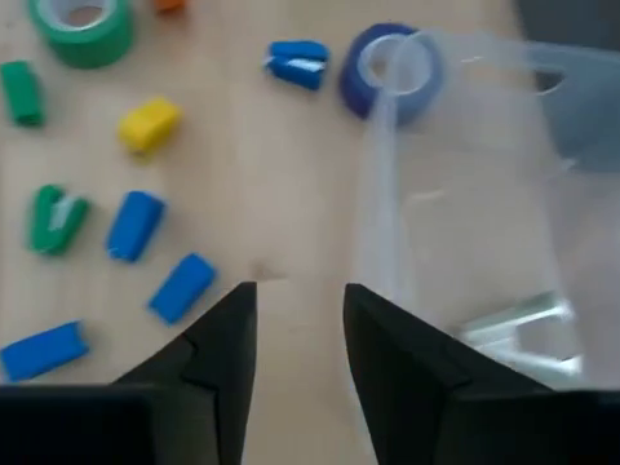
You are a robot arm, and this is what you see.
To get to the spot where the green roll @ <85, 25> is, the blue roll @ <382, 70> should go, by the camera's axes, 0.184 m left, 0.024 m up and 0.011 m back.
Comparing the blue stapler @ <181, 286> with the green stapler @ <51, 216>, the object closer to the gripper's fingertips is the blue stapler.
